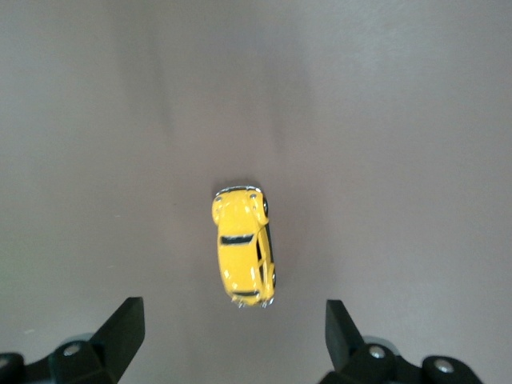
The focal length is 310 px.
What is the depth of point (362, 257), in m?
0.275
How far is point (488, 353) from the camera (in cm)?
27.2
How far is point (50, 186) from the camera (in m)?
0.322
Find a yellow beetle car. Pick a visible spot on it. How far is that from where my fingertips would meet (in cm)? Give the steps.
Where the fingertips would meet: at (237, 305), depth: about 16.4 cm
Yellow beetle car: at (238, 207), depth: about 26.5 cm
Forward = object depth - fingertip depth = 26.5 - 16.4 = 10.1 cm
Right of the fingertips: about -0.6 cm
Down from the fingertips: about -4.8 cm
Straight-line distance = sqrt(forward^2 + right^2 + down^2) = sqrt(10.1^2 + (-0.6)^2 + (-4.8)^2) = 11.2 cm
